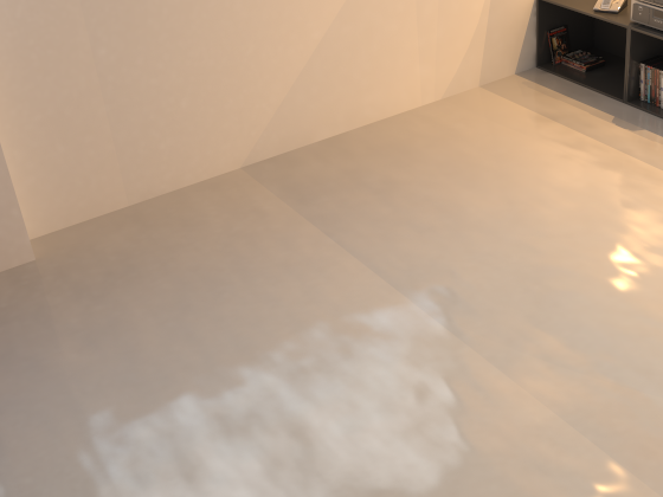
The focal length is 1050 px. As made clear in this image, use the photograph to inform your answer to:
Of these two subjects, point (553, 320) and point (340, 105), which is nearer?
point (553, 320)

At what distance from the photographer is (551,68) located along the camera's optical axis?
19.1 ft

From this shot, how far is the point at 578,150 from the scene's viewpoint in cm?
497

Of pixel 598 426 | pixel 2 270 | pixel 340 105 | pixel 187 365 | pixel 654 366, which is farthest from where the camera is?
pixel 340 105

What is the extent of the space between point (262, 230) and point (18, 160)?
3.66 feet

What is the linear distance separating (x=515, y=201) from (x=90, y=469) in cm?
222

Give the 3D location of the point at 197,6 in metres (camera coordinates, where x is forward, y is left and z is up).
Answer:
(4.76, 0.60, 1.08)

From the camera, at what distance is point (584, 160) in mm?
4880

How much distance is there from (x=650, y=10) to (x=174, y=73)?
2.24 m

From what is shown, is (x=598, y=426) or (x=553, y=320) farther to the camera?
(x=553, y=320)

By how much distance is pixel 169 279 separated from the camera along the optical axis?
4.35 m

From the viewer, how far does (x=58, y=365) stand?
12.8 feet

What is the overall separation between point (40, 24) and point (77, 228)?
36.9 inches

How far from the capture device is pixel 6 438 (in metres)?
3.55

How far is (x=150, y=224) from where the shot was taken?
15.7ft

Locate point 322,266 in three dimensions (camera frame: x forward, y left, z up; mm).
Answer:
(4311, 37, -76)

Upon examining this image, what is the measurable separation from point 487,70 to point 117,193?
2.13 metres

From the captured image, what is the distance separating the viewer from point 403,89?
5.51 metres

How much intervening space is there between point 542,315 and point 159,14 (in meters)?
2.16

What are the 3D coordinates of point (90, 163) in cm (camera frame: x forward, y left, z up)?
(479, 110, 38)

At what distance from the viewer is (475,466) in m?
3.20

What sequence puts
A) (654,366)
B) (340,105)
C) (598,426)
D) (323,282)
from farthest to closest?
(340,105) → (323,282) → (654,366) → (598,426)

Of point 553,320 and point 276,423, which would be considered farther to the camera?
point 553,320
